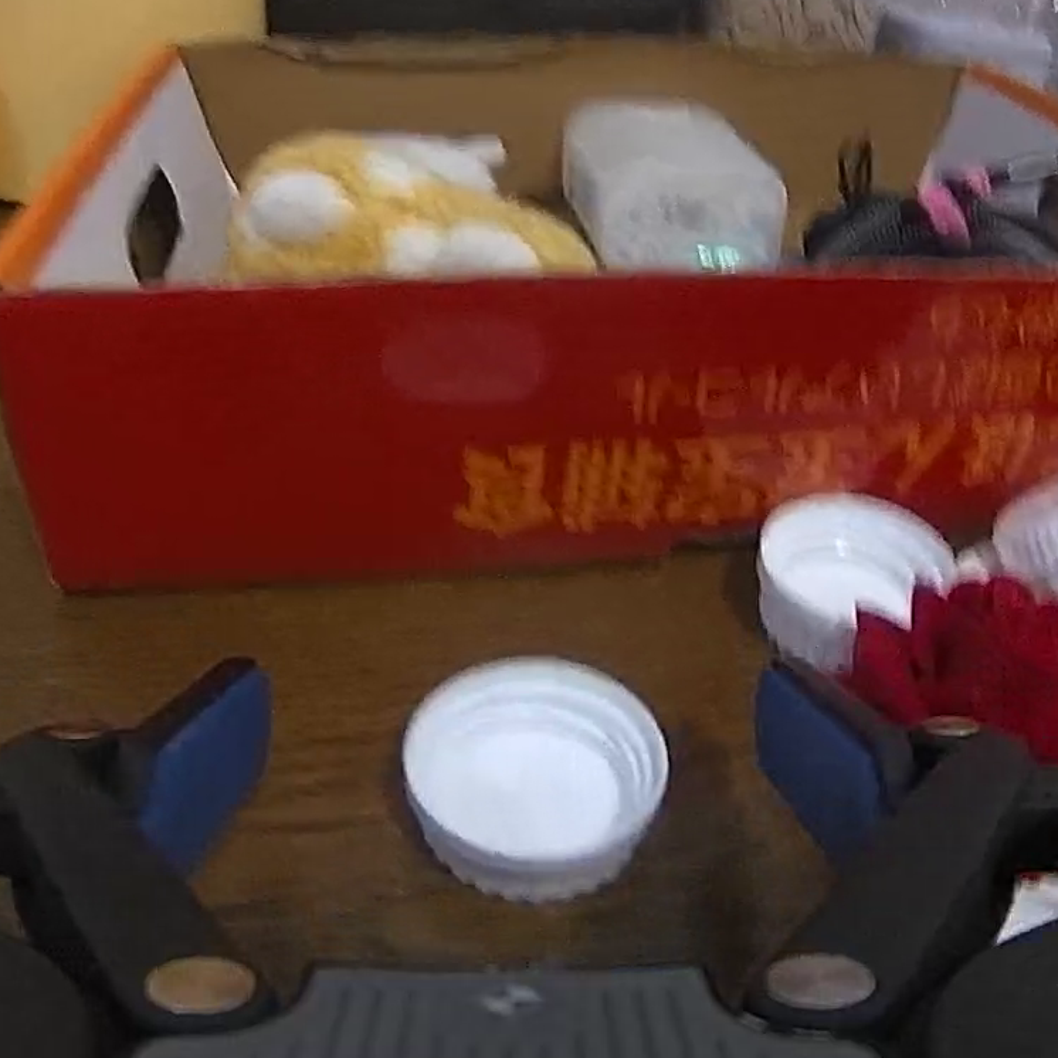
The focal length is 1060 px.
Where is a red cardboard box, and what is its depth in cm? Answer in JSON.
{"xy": [309, 434], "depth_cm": 19.3}
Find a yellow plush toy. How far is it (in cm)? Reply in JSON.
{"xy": [380, 214], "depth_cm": 25.3}
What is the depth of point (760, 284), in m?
0.188
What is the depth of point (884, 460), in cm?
21.7
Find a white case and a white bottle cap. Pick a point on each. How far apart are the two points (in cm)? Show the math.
White case: pixel (664, 179), depth ≈ 33.6 cm
White bottle cap: pixel (536, 796), depth ≈ 15.6 cm
Difference in the image plane ≈ 14.2 cm
Depth difference = 33.6 − 15.6 = 18.0 cm
Distance = √(difference in the image plane² + depth difference²) = √(14.2² + 18.0²) = 22.9 cm
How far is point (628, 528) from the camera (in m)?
0.217
